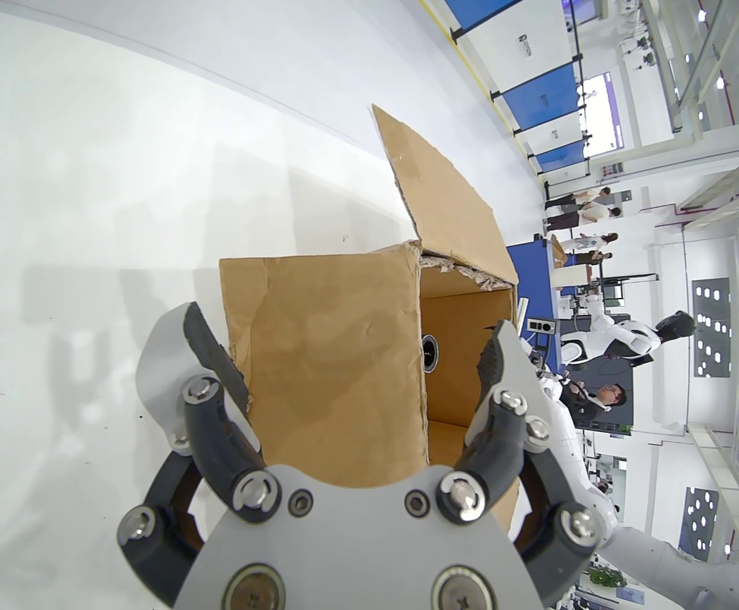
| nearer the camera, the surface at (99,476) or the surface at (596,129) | the surface at (99,476) |
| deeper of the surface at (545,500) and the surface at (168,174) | the surface at (168,174) |
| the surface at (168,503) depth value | 71 mm |
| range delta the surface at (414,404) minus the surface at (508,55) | -2842 mm |
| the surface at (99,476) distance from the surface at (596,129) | 7650 mm |
